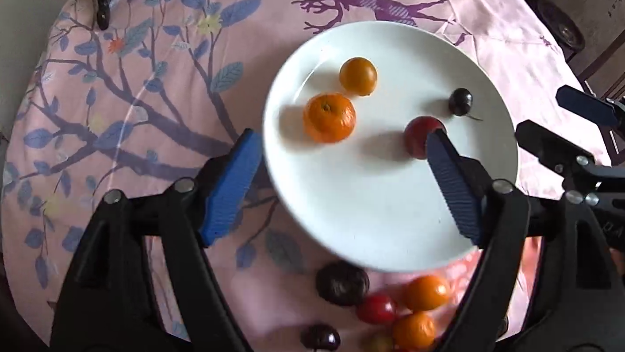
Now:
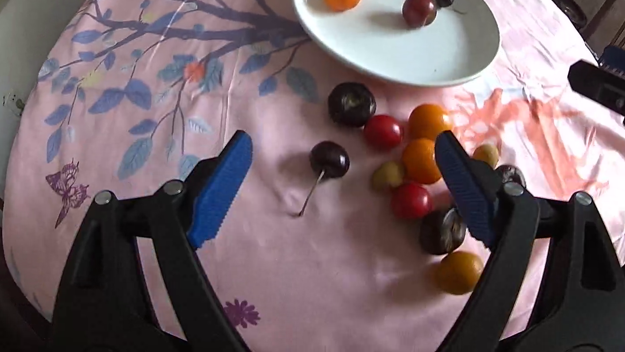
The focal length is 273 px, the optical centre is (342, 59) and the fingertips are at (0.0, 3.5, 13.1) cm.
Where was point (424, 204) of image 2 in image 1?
out of view
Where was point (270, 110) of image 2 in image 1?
[252, 287]
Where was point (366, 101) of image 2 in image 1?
[358, 284]
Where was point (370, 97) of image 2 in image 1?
[363, 277]
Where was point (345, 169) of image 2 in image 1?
[336, 347]
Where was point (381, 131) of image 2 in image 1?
[373, 312]
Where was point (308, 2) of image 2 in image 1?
[283, 130]
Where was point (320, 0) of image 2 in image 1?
[299, 123]
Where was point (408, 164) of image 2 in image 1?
[399, 341]
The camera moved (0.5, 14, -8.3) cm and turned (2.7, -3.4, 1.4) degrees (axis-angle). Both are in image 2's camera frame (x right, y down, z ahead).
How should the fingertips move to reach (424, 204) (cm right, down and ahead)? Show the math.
In image 1: out of view, so can't triangulate
Depth by eye ≈ 16.5 cm
Right of the camera ≈ 5.7 cm
Down from the camera ≈ 10.2 cm
Offset = (right, down, depth) − fingertips = (5.7, 10.2, 16.5) − (0.0, 3.5, 13.1) = (5.7, 6.7, 3.4) cm
Is that point where the fingertips would close? no
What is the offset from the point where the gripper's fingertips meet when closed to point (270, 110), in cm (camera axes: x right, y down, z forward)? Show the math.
In image 1: (252, 287)
Lens distortion: too large to triangulate
Depth by eye ≈ 22.8 cm
Right of the camera ≈ -6.3 cm
Down from the camera ≈ 4.5 cm
Offset = (right, down, depth) − fingertips = (-6.3, 4.5, 22.8) − (0.0, 3.5, 13.1) = (-6.3, 1.0, 9.7) cm
Is that point where the fingertips would close? no
